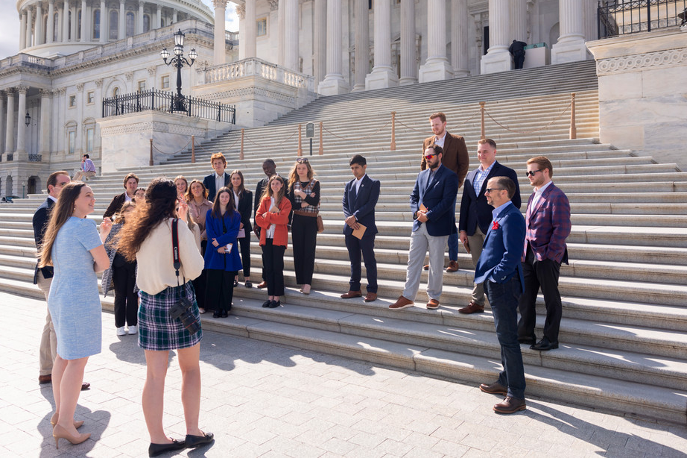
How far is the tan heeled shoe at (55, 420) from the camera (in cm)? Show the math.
Edges: (50, 418), (81, 426)
Actual size parallel to the image plane ~ 26.1 cm
Size in pixels = sqrt((81 - 50)**2 + (426 - 418)**2) = 32 px
Focal length ~ 520 px
Depth = focal length * actual size / size in pixels = 520 * 26.1 / 32 = 424.1 cm
